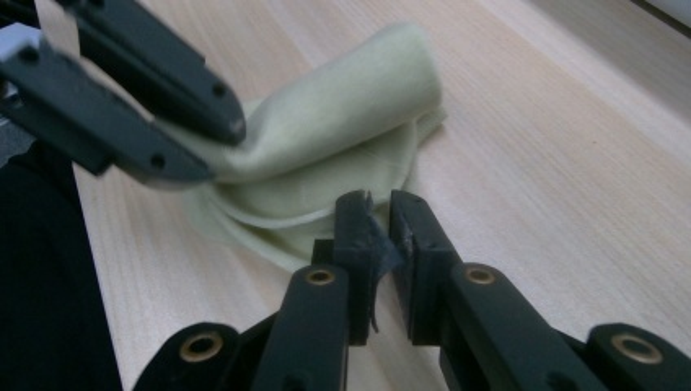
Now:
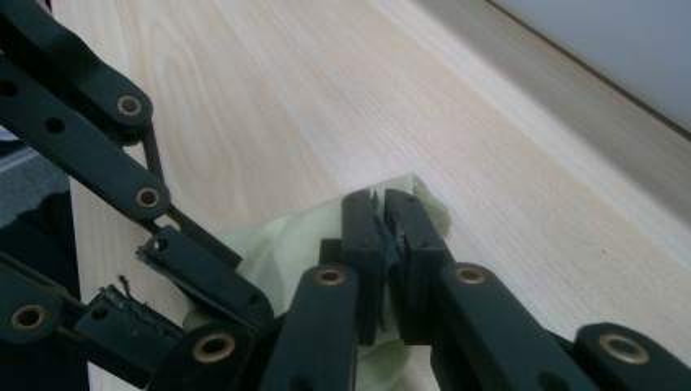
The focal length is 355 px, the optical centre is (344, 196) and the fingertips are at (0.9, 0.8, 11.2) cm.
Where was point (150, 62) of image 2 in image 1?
out of view
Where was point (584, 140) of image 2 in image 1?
[580, 41]
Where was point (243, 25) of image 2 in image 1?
out of view
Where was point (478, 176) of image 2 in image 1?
[473, 78]
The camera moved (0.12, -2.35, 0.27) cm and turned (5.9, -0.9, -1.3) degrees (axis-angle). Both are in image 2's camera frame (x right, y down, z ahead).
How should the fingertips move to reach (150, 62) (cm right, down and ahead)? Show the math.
In image 1: out of view, so can't triangulate
Estimated depth ≈ 21.5 cm
Right of the camera = (x − centre x) × depth ÷ focal length = (150 − 344) × 21.5 ÷ 355 = -11.7 cm
Down from the camera = (y − centre y) × depth ÷ focal length = (62 − 196) × 21.5 ÷ 355 = -8.1 cm
From the fingertips = (right, down, depth) − fingertips = (-11.7, -8.1, 21.5) − (0.9, 0.8, 11.2) = (-12.6, -8.9, 10.3) cm
If I closed now, would that point be between the fingertips? no
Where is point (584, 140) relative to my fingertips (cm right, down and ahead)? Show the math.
In image 1: (580, 41)
Lens distortion: small
Without the rotation = (580, 41) rotated by (-5.9, 0.9, 1.3) degrees = (582, 87)
Parallax in y = 87 − 140 = -53 px
Pixels from centre = 87 − 196 = -109 px
Depth = (focal length × move down − pixels from centre × move ahead) ÷ parallax = (355 × (-2.35) − (-109) × 0.27) ÷ (-53) = (-834.25 − (-29.43)) ÷ (-53) = -804.82 ÷ (-53) = 15.2 cm
Right of the camera = (x − centre x) × depth ÷ focal length = (584 − 344) × 15.2 ÷ 355 = 10.3 cm
Down from the camera = (y − centre y) × depth ÷ focal length = (140 − 196) × 15.2 ÷ 355 = -2.4 cm
From the fingertips = (right, down, depth) − fingertips = (10.3, -2.4, 15.2) − (0.9, 0.8, 11.2) = (9.4, -3.2, 4.0) cm
If I closed now, would that point be between the fingertips? no
